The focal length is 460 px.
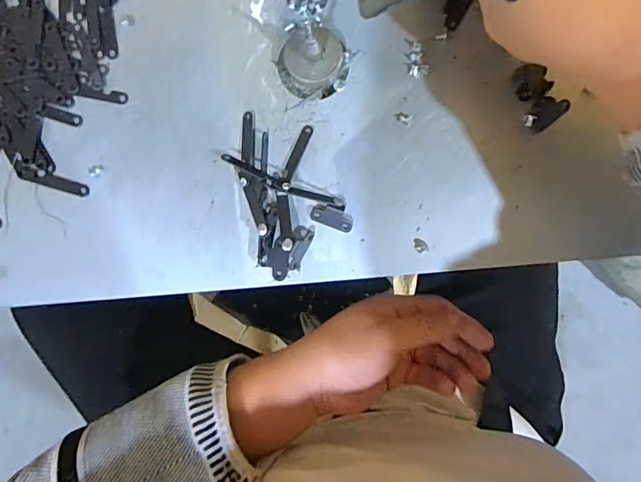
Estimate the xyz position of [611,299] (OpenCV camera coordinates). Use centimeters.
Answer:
(70.3, 13.5, 109.5)

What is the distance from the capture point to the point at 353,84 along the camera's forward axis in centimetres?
30.8

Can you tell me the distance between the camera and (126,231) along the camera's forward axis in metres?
0.329

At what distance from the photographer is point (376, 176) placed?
0.310 meters

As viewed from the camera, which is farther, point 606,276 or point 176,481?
point 606,276

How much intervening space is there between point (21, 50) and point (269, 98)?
18.1cm

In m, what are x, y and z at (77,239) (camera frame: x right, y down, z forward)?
(-0.172, -0.003, 0.332)

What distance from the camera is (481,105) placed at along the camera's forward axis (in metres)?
0.308

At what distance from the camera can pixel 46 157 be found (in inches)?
12.91

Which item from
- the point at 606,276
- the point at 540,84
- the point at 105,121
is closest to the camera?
the point at 540,84

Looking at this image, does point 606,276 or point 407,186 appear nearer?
point 407,186

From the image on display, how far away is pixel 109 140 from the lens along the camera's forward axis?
0.323 m

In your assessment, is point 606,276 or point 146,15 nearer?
point 146,15

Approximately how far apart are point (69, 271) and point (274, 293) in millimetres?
327

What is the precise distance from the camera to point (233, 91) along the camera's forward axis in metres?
0.314

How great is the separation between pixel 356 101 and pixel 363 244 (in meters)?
0.099

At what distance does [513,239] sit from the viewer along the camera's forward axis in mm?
306

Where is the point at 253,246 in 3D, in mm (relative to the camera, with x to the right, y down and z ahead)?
(-45, 2, 319)

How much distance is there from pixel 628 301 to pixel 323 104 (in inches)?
42.37

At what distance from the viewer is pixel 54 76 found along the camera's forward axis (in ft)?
1.049

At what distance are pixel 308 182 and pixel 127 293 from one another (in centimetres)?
14.9

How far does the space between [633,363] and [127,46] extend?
122.6 centimetres

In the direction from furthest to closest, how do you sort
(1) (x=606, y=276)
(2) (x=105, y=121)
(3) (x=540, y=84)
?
(1) (x=606, y=276) → (2) (x=105, y=121) → (3) (x=540, y=84)
